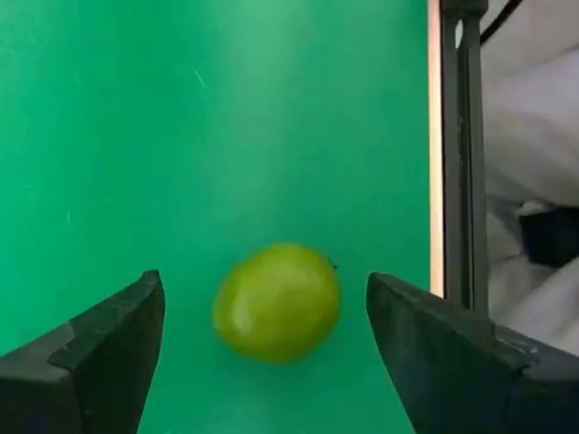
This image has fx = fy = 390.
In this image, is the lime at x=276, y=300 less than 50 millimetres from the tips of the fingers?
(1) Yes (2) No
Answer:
1
